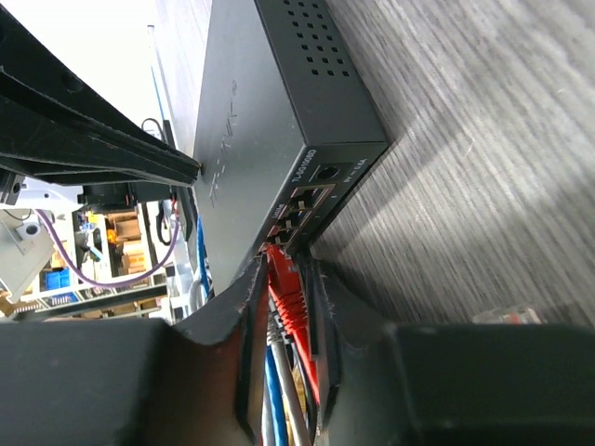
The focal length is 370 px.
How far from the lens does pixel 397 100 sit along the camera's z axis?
0.097 metres

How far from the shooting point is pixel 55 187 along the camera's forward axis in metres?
0.444

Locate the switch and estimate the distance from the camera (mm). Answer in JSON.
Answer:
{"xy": [251, 102], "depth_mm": 121}

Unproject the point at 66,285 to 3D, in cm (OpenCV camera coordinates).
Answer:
(-184.3, 50.1, 285.8)

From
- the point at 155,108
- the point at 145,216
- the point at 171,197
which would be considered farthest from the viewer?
the point at 145,216

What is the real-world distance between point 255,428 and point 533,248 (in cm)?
7.0

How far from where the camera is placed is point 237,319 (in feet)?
0.266

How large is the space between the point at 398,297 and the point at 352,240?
0.028 metres

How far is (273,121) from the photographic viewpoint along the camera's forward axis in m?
0.106

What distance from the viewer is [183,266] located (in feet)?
2.284

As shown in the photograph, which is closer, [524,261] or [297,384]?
[524,261]

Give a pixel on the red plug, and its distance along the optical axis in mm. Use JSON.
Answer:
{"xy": [290, 297], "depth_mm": 139}

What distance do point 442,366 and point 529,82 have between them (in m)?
0.058

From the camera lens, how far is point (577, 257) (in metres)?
0.062

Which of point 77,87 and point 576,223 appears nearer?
point 576,223

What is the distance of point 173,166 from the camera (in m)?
0.201

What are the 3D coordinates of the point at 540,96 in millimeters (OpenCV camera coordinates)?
(43, -22, 64)

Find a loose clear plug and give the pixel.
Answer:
(507,316)

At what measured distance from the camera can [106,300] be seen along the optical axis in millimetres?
3062

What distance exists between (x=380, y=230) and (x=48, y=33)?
741 mm
